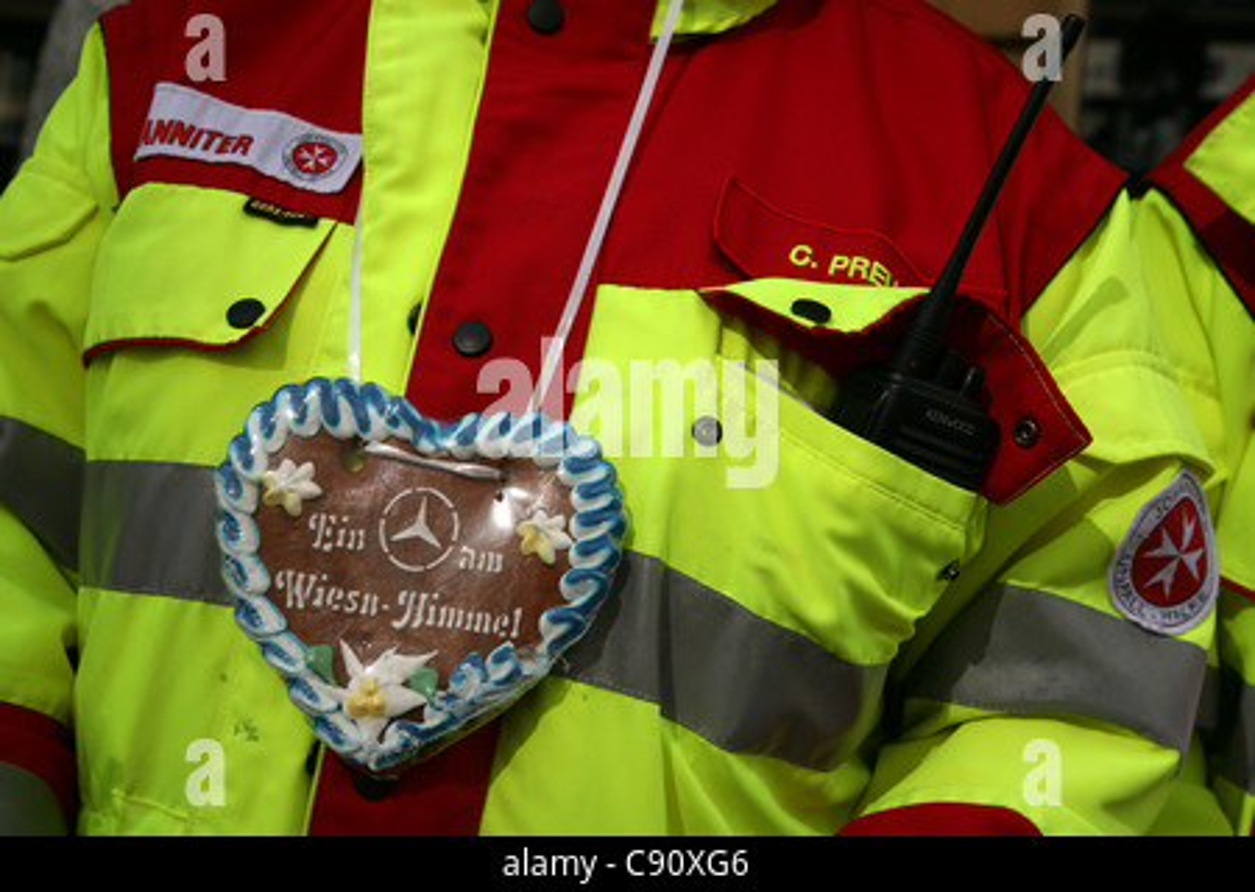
1. please estimate depth for the radio antenna
Round it. Say it as you would aloud.
thirty-two inches
2. Tell me the distance between the black two-way radio seen at (924, 363) and the radio antenna seen at (971, 232). Round it. Say it as you would aloud.
two inches
3. Say whether the gingerbread heart is located less than 63 inches from the camera that shot this.
yep
